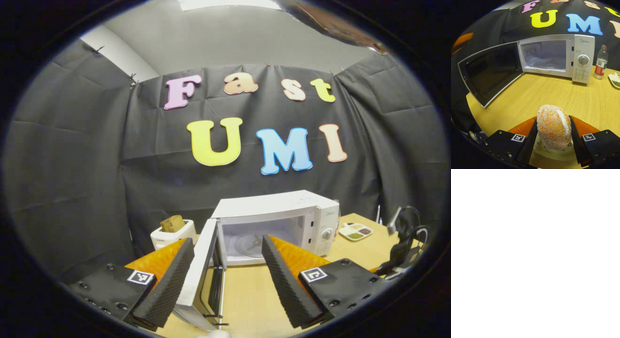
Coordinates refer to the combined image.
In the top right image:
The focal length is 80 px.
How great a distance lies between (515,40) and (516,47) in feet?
1.907

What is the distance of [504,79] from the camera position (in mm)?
373

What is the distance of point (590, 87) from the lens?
0.274 m

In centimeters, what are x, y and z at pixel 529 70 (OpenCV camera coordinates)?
(-4.2, -9.7, 45.1)

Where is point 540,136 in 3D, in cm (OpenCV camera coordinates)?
(0.2, 9.0, 9.1)

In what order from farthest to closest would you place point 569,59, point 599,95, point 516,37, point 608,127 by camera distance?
1. point 516,37
2. point 569,59
3. point 599,95
4. point 608,127

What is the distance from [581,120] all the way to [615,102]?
242mm

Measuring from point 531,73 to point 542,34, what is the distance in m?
0.534

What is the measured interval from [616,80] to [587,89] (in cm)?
22.8

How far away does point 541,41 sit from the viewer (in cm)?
29.9

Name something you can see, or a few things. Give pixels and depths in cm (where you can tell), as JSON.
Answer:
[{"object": "microwave", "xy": [583, 47], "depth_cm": 19.9}, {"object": "pale plate", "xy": [552, 152]}, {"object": "door", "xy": [489, 70]}, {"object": "round orange crumb-coated food", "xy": [552, 131], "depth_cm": 8.5}, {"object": "plastic bottle", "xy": [601, 62], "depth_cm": 25.4}]

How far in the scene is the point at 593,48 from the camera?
180mm

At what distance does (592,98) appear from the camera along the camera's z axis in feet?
0.725

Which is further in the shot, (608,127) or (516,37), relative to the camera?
(516,37)

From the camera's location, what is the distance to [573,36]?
20.9cm

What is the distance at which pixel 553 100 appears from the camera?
0.265 metres

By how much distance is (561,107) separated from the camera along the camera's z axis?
22.9 cm

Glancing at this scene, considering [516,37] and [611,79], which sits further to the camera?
[516,37]
